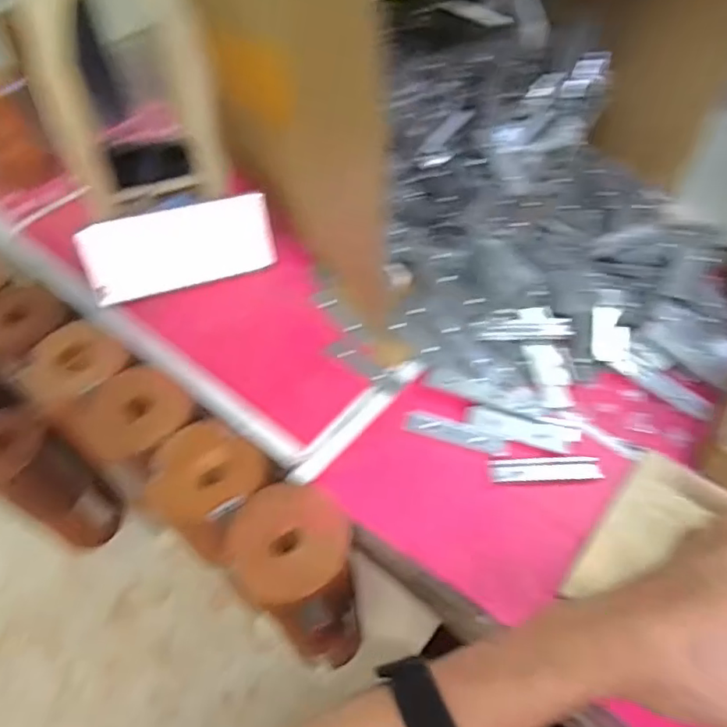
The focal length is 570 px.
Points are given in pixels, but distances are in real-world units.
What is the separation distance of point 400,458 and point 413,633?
249 mm

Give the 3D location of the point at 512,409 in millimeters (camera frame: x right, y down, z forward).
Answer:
(122, 37, 461)

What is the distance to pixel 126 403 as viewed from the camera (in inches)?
17.45

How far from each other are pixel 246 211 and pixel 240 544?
0.30m

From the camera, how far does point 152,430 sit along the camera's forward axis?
0.43 metres

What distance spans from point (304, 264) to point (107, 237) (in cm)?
17.7

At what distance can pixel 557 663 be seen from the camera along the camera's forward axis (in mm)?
270

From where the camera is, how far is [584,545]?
1.292 ft

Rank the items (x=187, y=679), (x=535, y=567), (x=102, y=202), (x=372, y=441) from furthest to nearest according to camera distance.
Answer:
(x=187, y=679)
(x=102, y=202)
(x=372, y=441)
(x=535, y=567)

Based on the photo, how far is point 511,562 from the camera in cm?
39.8

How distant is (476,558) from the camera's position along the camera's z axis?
40.4 centimetres

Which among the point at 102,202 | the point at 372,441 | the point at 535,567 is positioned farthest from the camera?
the point at 102,202

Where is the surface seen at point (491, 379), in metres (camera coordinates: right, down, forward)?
(0.109, 0.014, 0.481)

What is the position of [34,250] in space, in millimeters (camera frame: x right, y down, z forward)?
(-338, -116, 595)

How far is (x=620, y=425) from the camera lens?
1.509 ft

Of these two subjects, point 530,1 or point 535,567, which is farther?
point 530,1

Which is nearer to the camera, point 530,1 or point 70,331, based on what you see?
point 70,331

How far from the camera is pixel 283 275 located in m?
0.56

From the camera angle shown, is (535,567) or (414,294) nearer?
(535,567)

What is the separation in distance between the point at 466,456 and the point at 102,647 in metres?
0.45

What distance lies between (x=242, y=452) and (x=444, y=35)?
502 mm

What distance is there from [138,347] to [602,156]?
0.53 m

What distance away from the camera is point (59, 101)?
44.3 cm
